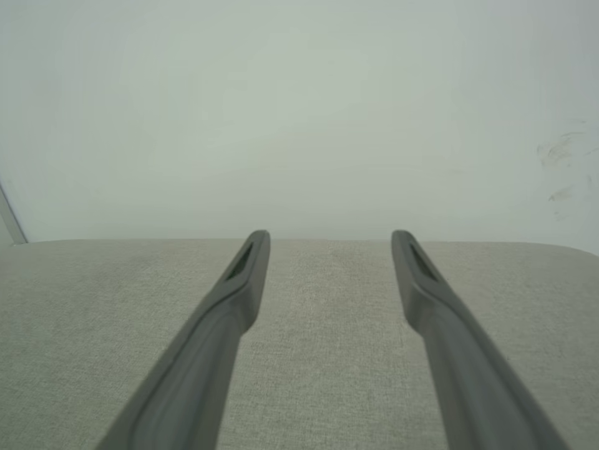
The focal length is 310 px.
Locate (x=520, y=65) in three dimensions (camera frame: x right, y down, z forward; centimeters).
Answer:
(40.2, -29.1, 50.6)

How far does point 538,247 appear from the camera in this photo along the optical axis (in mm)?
454

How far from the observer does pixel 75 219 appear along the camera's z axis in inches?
34.64

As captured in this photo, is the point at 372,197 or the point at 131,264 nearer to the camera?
the point at 131,264

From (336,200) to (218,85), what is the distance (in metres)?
0.347

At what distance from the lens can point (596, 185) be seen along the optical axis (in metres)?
0.550

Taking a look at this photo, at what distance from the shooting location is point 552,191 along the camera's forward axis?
0.573 m

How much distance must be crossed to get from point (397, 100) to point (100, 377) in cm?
60.7

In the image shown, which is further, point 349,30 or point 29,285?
point 349,30

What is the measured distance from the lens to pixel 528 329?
0.925ft

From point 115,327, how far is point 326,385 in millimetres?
241

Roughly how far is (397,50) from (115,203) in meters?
0.766

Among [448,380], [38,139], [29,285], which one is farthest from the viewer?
[38,139]

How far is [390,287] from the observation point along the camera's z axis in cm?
36.1

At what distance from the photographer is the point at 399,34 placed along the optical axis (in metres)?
0.533

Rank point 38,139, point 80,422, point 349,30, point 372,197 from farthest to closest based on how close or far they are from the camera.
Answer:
point 38,139 > point 372,197 > point 349,30 > point 80,422

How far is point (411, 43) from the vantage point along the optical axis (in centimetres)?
53.4

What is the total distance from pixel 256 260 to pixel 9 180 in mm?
1125

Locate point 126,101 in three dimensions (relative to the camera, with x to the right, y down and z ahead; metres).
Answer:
(-0.388, -0.278, 0.704)

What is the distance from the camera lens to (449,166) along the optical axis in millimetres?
602

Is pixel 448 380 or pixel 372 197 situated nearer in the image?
pixel 448 380

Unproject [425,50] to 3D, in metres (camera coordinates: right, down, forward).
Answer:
(0.232, -0.322, 0.533)

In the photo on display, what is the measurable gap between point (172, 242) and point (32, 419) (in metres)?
0.336
